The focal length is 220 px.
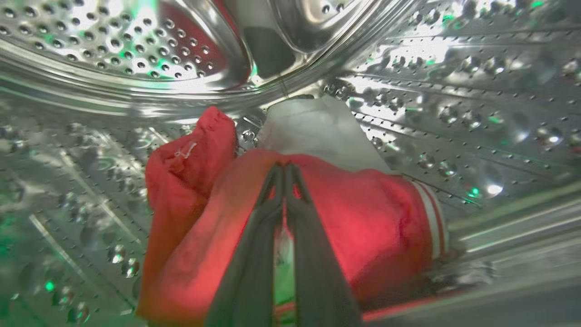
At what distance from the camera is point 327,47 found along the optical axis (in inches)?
11.44

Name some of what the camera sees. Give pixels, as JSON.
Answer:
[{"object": "red garment", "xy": [372, 227]}, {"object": "pale cloth", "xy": [317, 131]}]

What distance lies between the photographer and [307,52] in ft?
0.964
